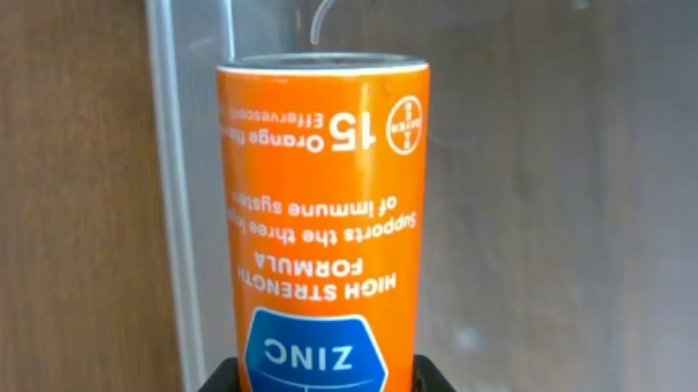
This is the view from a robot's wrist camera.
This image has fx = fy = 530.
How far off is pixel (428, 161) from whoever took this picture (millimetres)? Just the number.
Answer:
204
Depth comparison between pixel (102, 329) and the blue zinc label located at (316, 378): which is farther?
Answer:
pixel (102, 329)
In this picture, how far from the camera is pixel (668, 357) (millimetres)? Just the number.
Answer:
194
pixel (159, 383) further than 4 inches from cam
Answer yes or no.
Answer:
Yes.
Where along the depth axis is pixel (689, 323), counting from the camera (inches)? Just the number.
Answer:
8
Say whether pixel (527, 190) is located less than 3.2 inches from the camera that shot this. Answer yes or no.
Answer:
No.
